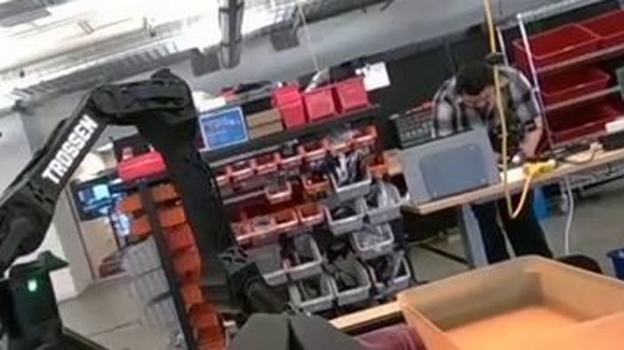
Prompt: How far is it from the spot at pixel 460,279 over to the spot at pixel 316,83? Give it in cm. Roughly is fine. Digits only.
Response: 192

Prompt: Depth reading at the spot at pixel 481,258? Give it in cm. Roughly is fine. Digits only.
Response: 267

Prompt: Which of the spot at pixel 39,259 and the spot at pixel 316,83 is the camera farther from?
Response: spot at pixel 316,83

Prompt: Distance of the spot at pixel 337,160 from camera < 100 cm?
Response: no

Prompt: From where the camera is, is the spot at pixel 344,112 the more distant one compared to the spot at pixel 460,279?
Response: yes

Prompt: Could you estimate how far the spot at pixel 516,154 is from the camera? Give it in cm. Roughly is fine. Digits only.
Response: 255

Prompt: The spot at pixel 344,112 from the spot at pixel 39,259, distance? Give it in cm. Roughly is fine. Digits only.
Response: 198

